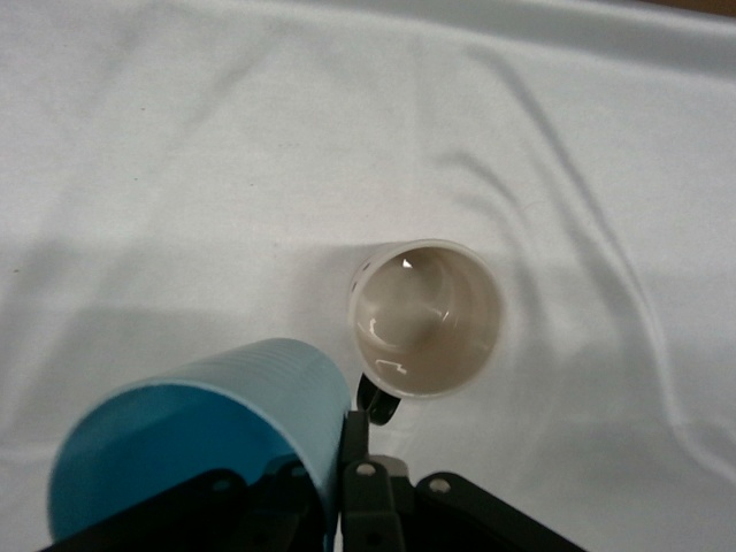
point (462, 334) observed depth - 31.1 centimeters
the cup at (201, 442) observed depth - 17.8 centimeters
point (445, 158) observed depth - 33.3 centimeters
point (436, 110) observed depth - 32.8 centimeters
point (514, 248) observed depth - 34.7 centimeters
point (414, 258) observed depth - 33.1 centimeters
